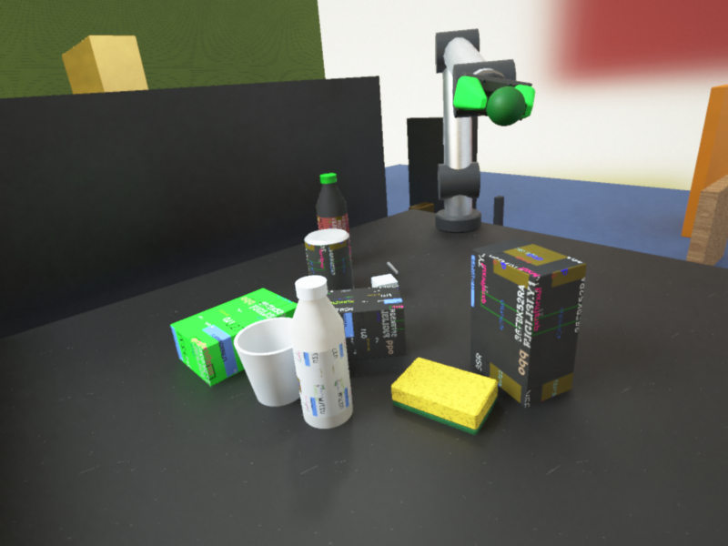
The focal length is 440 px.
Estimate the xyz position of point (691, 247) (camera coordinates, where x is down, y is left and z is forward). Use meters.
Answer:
(-0.134, -1.753, 2.373)

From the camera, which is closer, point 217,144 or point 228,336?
point 228,336

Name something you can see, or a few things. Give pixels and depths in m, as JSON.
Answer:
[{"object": "sponge", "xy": [446, 395], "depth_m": 0.459}, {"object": "box", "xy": [219, 331], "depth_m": 0.567}, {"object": "bottle", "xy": [320, 356], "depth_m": 0.432}, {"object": "ball", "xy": [506, 106], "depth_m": 0.470}]

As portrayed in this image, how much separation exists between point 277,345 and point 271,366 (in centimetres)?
7.3

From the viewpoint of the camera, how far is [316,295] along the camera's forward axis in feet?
1.38

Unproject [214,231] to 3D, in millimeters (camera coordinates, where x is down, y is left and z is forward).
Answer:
(-96, 348, 1029)

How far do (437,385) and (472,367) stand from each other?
0.09 metres

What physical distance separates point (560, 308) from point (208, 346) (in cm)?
39.9

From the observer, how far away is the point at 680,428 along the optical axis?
0.43 metres

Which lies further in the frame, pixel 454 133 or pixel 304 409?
pixel 454 133

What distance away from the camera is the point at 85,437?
483 mm

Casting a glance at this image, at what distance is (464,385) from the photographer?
472mm

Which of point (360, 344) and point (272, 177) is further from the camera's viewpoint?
point (272, 177)

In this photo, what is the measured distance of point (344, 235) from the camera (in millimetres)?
722

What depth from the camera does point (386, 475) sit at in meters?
0.40

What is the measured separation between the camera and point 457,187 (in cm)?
100.5

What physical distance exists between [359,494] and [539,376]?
219mm

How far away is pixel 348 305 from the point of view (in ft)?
1.88
